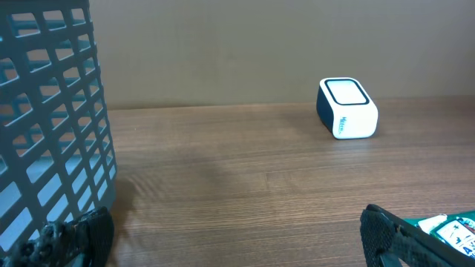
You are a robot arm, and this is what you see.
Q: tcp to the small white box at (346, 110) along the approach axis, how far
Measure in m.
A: 0.353 meters.
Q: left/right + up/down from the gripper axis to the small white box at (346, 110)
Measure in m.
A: 0.201 meters right, then 0.085 meters down.
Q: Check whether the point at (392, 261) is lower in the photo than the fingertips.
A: Yes.
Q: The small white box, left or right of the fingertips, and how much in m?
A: 0.201 meters right.
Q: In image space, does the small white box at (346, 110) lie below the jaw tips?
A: No.
